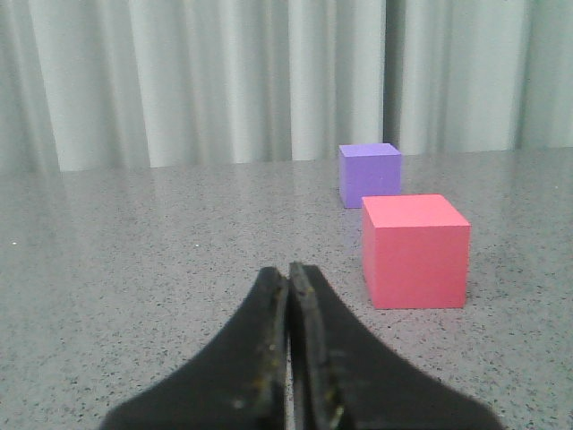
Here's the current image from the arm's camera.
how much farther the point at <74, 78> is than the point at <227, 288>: 347 mm
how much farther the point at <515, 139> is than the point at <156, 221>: 241 mm
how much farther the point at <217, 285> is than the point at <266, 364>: 268 mm
